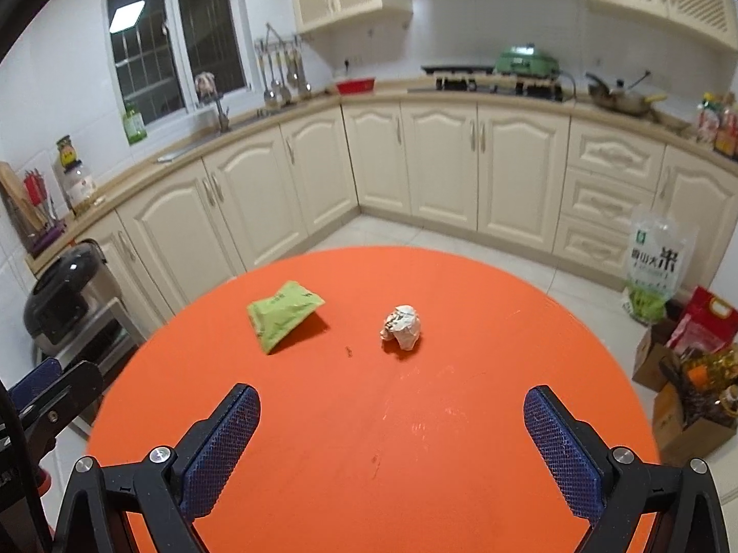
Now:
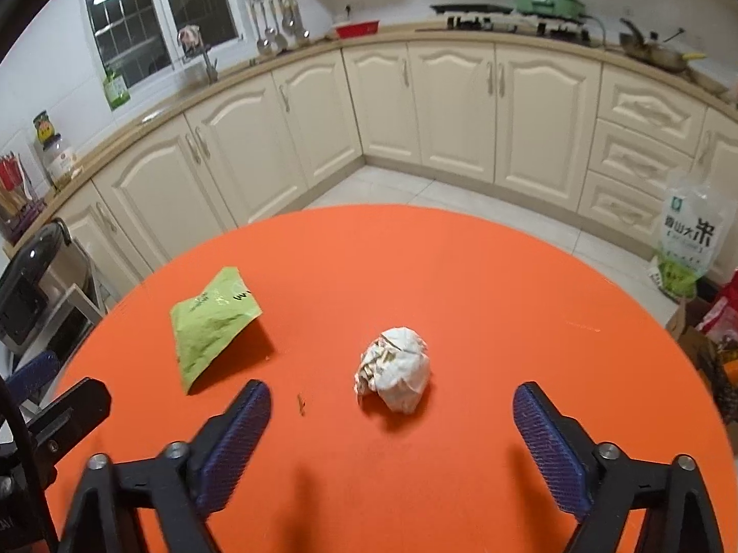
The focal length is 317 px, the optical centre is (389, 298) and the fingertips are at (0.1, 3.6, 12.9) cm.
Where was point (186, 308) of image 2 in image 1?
[265, 303]
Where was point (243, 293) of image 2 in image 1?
[308, 293]
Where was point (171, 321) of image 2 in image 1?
[249, 313]
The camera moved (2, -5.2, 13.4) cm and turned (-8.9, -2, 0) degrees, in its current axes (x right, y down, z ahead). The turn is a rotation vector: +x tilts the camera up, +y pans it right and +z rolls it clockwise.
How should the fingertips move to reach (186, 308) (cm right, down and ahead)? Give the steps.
Match in image 1: (265, 303)
Lens distortion: too large to triangulate
Estimated depth ≈ 18.8 cm
Right of the camera ≈ -14.1 cm
Down from the camera ≈ 0.7 cm
From the fingertips = (right, down, depth) - fingertips = (-14.1, 0.7, 18.8) - (0.1, 3.6, 12.9) = (-14.2, -2.9, 5.9) cm
If I closed now, would that point be between the fingertips? no
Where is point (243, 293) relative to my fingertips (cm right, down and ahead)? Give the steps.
Match in image 1: (308, 293)
Lens distortion: too large to triangulate
Estimated depth ≈ 18.2 cm
Right of the camera ≈ -9.1 cm
Down from the camera ≈ -0.3 cm
From the fingertips = (right, down, depth) - fingertips = (-9.1, -0.3, 18.2) - (0.1, 3.6, 12.9) = (-9.2, -3.9, 5.3) cm
If I closed now, would that point be between the fingertips? no
